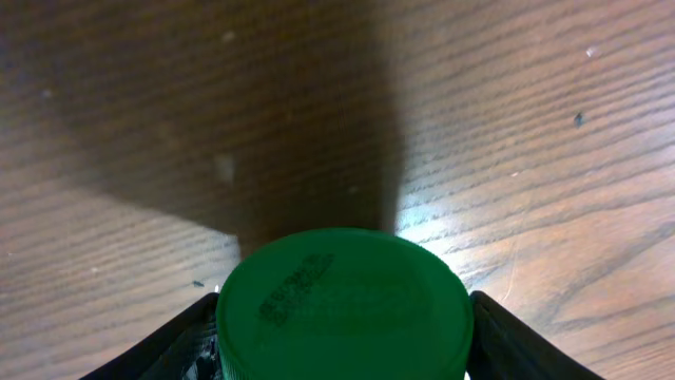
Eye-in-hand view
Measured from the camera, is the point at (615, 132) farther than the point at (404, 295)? Yes
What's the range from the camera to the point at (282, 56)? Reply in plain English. Estimated at 9.4cm.
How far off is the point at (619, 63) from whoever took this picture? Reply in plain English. 10.9cm, roughly.
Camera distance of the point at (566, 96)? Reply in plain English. Approximately 11.2cm.
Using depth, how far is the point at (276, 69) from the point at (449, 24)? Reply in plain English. Approximately 5.1cm.
